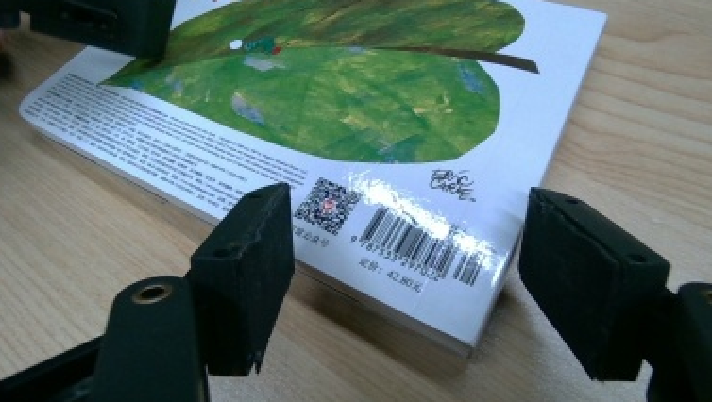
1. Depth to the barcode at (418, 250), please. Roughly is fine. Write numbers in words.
Nine centimetres.
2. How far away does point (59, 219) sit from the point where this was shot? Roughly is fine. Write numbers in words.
Fourteen centimetres.
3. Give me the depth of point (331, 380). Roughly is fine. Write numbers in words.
Ten centimetres.
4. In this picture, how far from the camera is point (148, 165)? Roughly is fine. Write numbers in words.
Thirteen centimetres.
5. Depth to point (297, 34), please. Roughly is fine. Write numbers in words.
Sixteen centimetres.
